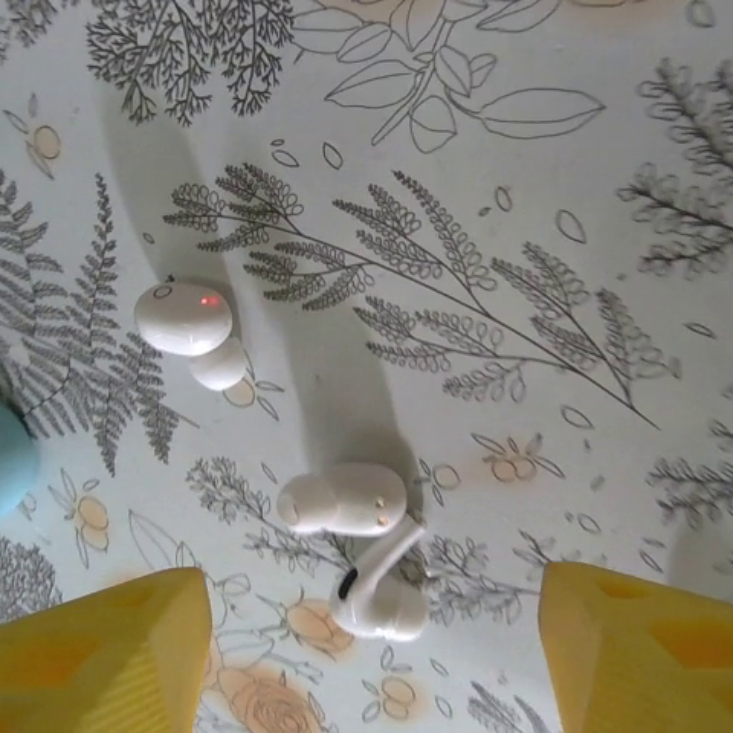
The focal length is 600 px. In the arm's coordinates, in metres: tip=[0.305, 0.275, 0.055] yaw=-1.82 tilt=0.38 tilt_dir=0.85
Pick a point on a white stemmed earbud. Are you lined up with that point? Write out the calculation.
White stemmed earbud: pixel (384, 593)
Going straight down, the gripper lands at: (435, 479)
Error right in the image ≈ -0.010 m
Error up in the image ≈ -0.025 m
Image right, in the arm's axes = (cos(yaw), sin(yaw)) = (cos(-1.82), sin(-1.82)) = (-0.247, -0.969)
Image up, in the arm's axes = (-sin(yaw), cos(yaw)) = (0.969, -0.247)
Move = error right · image right + error up · image up = -0.010 · (-0.247, -0.969) + (-0.025) · (0.969, -0.247) = (-0.022, 0.016) m
Goal = tip + move = (0.305, 0.275) + (-0.022, 0.016) = (0.283, 0.291) m
Length of the move = √((-0.022)² + 0.016²) = 0.027 m
Lined up (within 0.02 m)? 0.027 ≥ 0.02, so no
